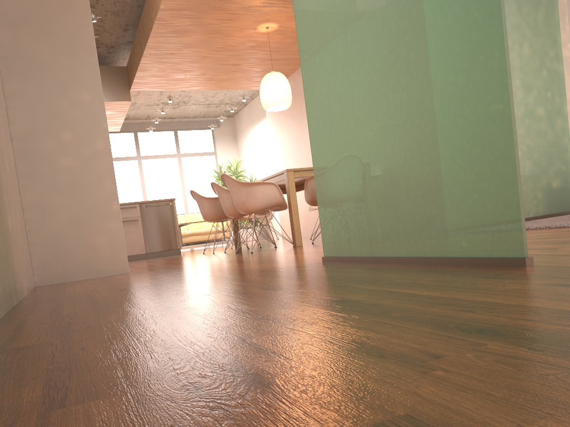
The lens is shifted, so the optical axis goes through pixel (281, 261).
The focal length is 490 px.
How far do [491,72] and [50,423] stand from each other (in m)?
1.53

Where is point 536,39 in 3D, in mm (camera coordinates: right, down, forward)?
(2316, -2013, 4451)

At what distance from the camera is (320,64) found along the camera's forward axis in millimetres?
2460

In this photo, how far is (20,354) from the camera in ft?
3.68

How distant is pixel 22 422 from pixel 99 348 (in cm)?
44

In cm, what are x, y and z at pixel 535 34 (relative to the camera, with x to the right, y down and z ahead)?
(230, -205, 444)

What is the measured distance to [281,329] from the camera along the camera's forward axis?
1036mm

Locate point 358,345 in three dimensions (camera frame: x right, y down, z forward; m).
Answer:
(0.13, 0.14, 0.82)

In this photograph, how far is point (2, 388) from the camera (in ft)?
2.76

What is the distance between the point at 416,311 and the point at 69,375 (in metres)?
0.69

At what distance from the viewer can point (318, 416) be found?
21.3 inches

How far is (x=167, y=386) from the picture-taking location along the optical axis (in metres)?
0.73

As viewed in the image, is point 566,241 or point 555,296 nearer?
point 555,296

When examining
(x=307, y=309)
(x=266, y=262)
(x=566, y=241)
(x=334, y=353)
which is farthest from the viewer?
(x=266, y=262)

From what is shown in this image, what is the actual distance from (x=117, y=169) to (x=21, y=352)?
39.1 ft

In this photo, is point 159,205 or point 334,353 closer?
point 334,353

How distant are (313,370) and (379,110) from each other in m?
1.61

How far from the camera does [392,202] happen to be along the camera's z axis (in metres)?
2.08

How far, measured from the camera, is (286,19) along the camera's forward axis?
6.15 metres

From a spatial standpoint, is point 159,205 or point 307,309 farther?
point 159,205

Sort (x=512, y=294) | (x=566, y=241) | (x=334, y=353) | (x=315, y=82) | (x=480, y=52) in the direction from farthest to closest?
(x=315, y=82)
(x=566, y=241)
(x=480, y=52)
(x=512, y=294)
(x=334, y=353)

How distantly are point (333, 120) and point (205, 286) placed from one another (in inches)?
40.5

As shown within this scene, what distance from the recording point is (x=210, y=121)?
13.2m
